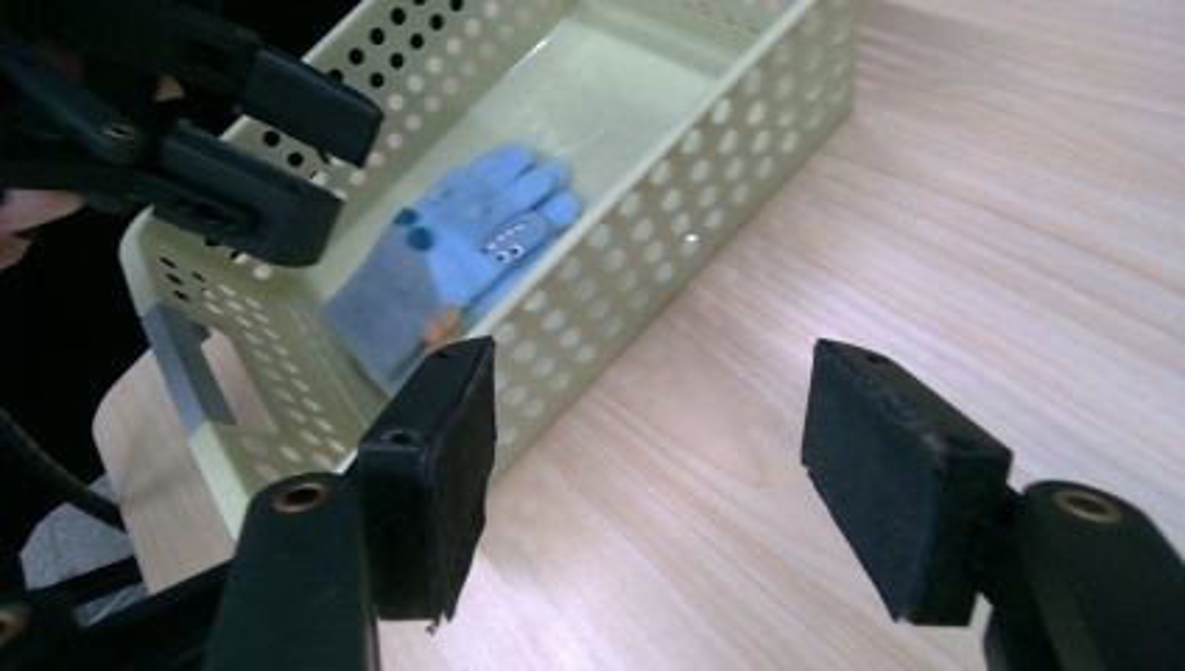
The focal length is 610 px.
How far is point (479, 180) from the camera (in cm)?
31.1
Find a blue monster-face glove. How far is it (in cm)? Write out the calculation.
Location: (459, 244)
Opposite edges: (344, 346), (557, 165)
Apparent size = sqrt((557 - 344)^2 + (346 - 165)^2) = 280 px
Real size ≈ 13.7 cm
Depth = focal length * real size / apparent size = 610 * 13.7 / 280 = 29.8 cm
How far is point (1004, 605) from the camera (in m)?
0.065
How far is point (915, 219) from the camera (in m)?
0.238
